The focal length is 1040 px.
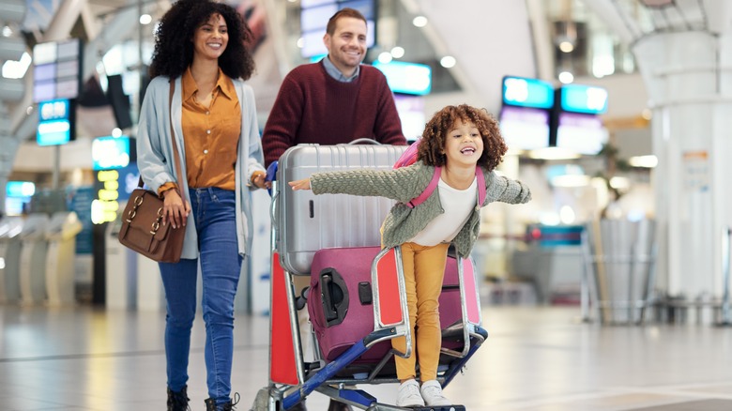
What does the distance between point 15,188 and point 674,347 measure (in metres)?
28.4

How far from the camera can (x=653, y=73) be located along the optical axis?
12.4 meters

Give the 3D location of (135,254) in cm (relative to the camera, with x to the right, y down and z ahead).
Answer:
(-362, 77, 1627)

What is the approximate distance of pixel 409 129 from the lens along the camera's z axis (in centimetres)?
1383

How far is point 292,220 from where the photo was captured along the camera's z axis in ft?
12.1

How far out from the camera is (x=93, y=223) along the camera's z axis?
17.6 metres

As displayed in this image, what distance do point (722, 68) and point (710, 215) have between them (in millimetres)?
1709

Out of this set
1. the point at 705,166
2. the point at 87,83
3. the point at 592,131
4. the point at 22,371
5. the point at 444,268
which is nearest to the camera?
the point at 444,268

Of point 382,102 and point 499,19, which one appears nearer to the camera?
point 382,102

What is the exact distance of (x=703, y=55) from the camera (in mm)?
11992

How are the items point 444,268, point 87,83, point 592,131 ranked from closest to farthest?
1. point 444,268
2. point 592,131
3. point 87,83

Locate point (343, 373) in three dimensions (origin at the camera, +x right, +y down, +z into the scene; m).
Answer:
(-0.08, 0.58, 3.57)

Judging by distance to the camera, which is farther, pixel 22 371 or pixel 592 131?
pixel 592 131

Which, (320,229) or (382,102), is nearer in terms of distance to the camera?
(320,229)

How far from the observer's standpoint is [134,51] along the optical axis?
92.0 ft

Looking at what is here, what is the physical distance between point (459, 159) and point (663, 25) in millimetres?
9550

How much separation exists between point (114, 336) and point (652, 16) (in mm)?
7225

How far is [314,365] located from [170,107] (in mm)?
1166

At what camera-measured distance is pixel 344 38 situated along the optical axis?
4.30m

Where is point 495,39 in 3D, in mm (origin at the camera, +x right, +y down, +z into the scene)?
(2337, -3000, 18750)

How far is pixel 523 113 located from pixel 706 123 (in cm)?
397

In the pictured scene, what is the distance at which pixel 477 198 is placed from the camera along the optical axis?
3523mm

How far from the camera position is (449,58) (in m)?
19.7
